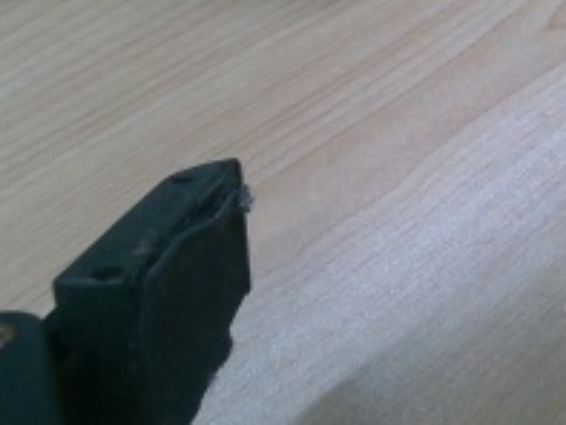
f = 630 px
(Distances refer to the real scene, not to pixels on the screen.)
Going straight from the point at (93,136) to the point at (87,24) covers 4.9cm.
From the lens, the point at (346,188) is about 14.8cm away.
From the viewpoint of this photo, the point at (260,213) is 14.9cm away.
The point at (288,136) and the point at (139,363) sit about 9.6cm from each other.
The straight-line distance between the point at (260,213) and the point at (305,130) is 2.6cm.
